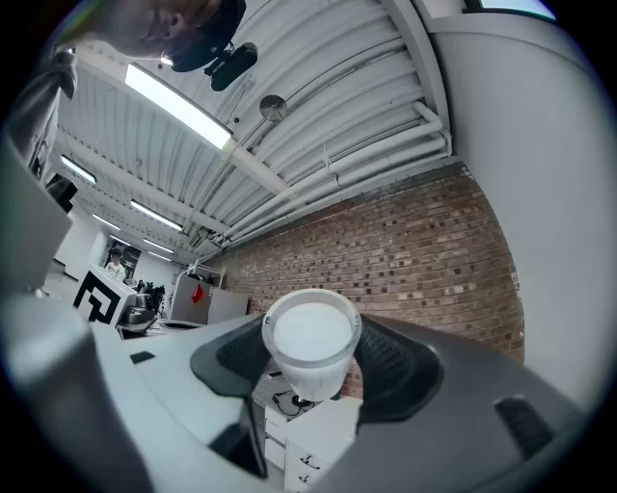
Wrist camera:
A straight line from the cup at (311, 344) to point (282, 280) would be 163 cm long.
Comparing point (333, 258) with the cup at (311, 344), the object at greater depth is point (333, 258).
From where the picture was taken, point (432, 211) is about 92 cm away.
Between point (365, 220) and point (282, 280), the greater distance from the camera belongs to point (282, 280).
